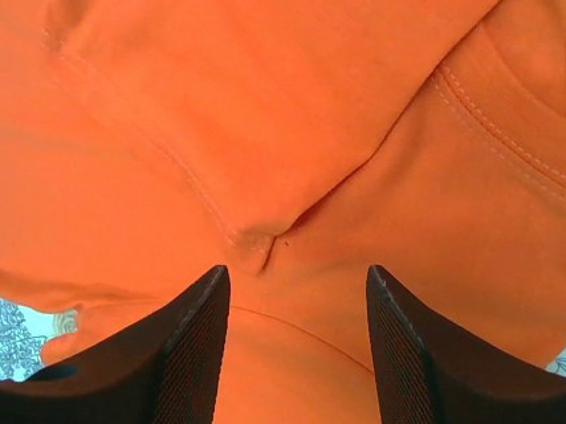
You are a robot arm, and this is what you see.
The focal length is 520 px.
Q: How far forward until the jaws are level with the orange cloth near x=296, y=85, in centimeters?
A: 8.2 centimeters forward.
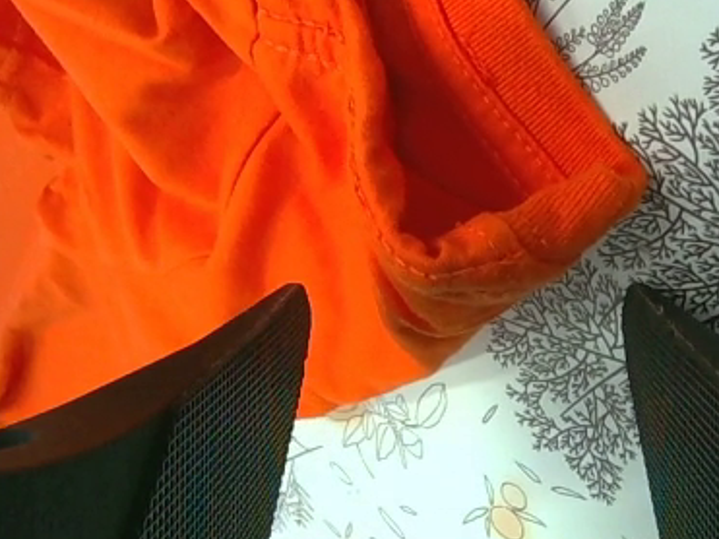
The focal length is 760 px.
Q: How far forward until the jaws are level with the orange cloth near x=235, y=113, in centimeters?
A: 6.3 centimeters forward.
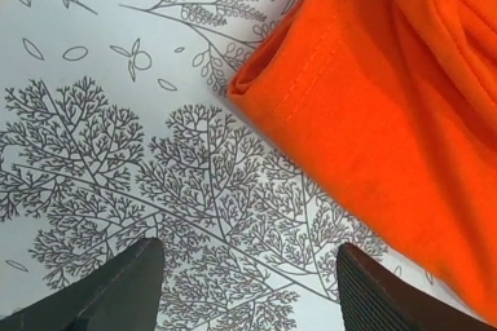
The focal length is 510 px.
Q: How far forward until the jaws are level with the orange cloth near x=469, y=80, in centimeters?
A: 4.3 centimeters forward.
